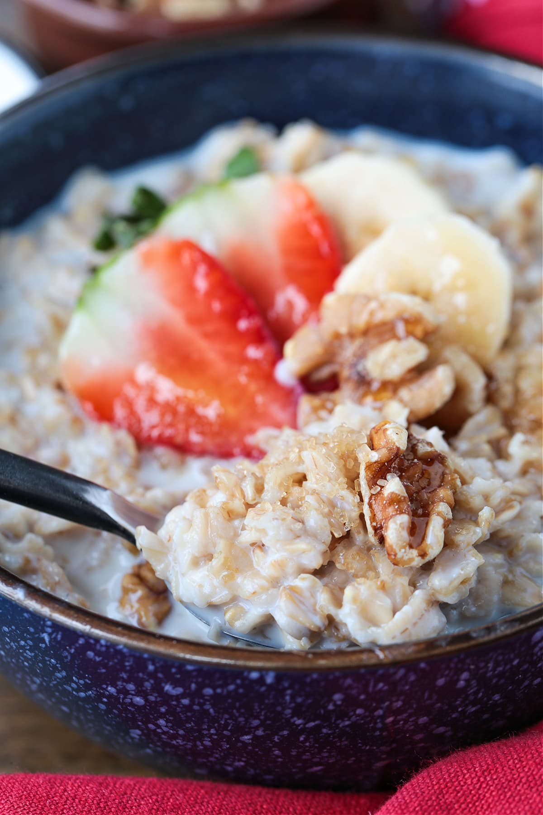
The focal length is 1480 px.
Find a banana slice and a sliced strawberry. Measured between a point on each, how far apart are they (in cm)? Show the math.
Banana slice: pixel (443, 277), depth ~ 26.5 cm
Sliced strawberry: pixel (175, 352), depth ~ 27.2 cm
Difference across the image ~ 5.0 cm
Depth difference = 27.2 - 26.5 = 0.7 cm
Total distance = sqrt(difference across the image**2 + depth difference**2) = sqrt(5.0**2 + 0.7**2) = 5.0 cm
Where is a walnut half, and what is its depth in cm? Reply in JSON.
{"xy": [372, 353], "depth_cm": 25.4}
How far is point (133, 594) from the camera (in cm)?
23.7
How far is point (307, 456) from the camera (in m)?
0.23
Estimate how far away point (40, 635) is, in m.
0.22
